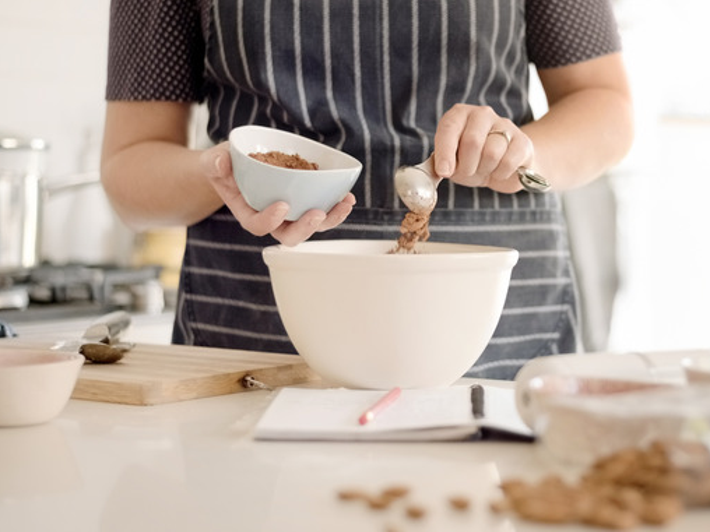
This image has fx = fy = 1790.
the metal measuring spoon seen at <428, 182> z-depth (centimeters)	206.1
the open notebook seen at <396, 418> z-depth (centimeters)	174.2
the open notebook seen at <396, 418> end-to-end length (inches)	10.1
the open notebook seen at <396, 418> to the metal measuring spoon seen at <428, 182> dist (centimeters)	39.9
